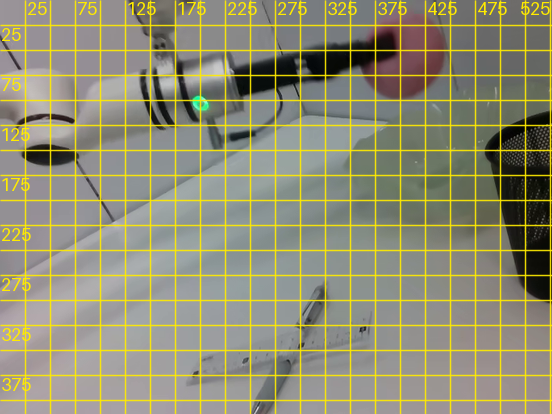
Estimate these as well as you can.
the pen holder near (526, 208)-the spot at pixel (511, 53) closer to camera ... the pen holder near (526, 208)
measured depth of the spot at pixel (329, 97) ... 35.1 inches
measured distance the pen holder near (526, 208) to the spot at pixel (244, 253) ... 13.1 inches
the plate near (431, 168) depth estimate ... 22.8 inches
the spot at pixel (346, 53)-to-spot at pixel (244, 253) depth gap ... 5.9 inches
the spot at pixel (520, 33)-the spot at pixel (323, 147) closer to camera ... the spot at pixel (520, 33)
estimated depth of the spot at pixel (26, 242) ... 32.0 inches
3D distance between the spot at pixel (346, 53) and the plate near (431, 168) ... 7.7 inches
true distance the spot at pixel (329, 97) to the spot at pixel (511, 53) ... 15.3 inches
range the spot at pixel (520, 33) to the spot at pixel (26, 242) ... 28.7 inches
